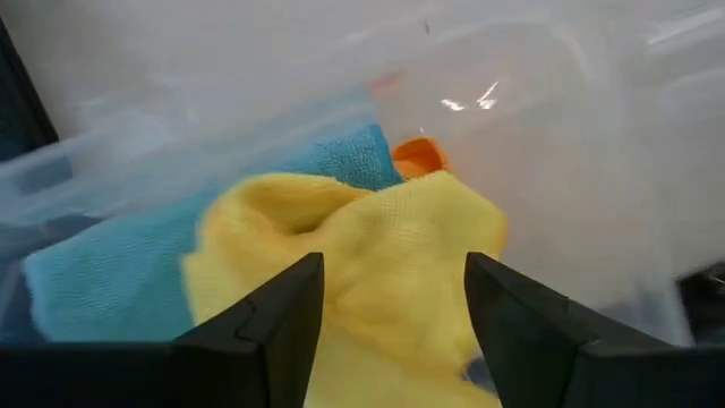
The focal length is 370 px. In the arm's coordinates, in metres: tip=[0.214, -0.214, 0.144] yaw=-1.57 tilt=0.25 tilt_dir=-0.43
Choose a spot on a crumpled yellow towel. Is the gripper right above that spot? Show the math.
Crumpled yellow towel: pixel (375, 282)
Going straight down, the gripper lands at: (383, 247)
Offset right in the picture ≈ -0.004 m
Offset up in the picture ≈ -0.013 m
Picture right, in the arm's axes = (cos(yaw), sin(yaw)) = (cos(-1.57), sin(-1.57)) = (0.001, -1.000)
Picture up, in the arm's axes = (-sin(yaw), cos(yaw)) = (1.000, 0.001)
Move = offset right * picture right + offset up * picture up = -0.004 * (0.001, -1.000) + (-0.013) * (1.000, 0.001) = (-0.013, 0.004) m
Target = tip + move = (0.214, -0.214) + (-0.013, 0.004) = (0.201, -0.210) m
Distance to move = sqrt((-0.013)^2 + 0.004^2) = 0.014 m
Lined up (within 0.02 m)? 0.014 < 0.02, so yes
